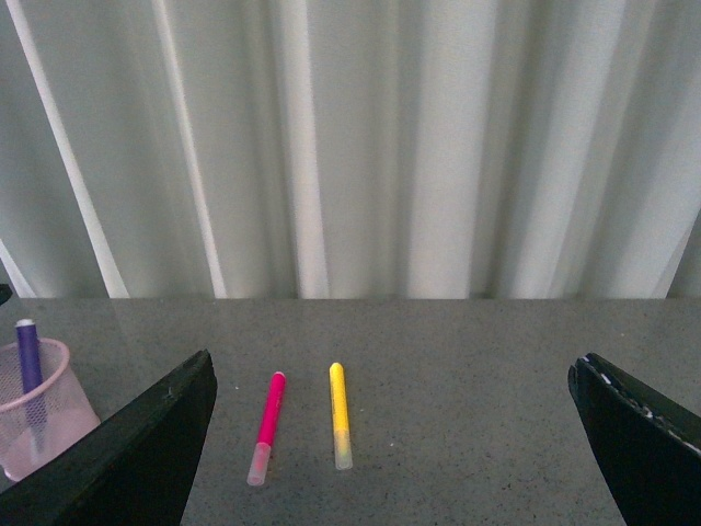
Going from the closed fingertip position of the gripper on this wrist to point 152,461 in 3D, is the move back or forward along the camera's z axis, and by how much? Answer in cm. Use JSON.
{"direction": "back", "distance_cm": 2.5}

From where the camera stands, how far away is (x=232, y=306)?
0.645m

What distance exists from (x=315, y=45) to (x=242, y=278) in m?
0.342

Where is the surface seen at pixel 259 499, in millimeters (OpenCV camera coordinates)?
(-80, 201, 377)

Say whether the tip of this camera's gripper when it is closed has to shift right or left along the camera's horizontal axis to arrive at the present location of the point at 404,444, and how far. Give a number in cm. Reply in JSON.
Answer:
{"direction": "right", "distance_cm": 4.5}

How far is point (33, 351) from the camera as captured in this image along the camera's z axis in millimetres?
389

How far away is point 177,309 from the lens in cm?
63.8

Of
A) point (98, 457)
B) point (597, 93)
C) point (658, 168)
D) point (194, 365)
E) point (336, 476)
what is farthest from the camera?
point (658, 168)

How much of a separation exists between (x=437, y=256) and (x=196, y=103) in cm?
37.4

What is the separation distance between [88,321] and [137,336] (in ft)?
0.305

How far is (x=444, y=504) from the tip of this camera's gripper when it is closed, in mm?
330

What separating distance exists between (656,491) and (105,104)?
2.065 ft

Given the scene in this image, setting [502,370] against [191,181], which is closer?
[502,370]

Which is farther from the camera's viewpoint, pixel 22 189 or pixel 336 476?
pixel 22 189

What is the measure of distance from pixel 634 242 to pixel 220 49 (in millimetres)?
605

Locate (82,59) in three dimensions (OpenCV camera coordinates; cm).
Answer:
(-31.1, -24.2, 50.1)

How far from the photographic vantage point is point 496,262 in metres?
0.674

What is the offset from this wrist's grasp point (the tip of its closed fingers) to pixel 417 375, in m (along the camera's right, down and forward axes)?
(0.070, 0.102, 0.408)

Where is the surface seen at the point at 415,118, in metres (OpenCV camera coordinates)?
(0.081, -0.186, 0.542)

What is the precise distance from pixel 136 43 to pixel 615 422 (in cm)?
60.2

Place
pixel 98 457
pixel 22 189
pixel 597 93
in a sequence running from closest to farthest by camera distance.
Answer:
1. pixel 98 457
2. pixel 597 93
3. pixel 22 189

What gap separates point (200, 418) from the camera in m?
0.092

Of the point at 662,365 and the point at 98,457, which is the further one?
the point at 662,365

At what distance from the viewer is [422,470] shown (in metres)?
0.398

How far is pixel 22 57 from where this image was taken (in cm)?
51.9

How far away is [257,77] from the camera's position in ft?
1.765

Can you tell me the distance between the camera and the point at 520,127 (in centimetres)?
56.6
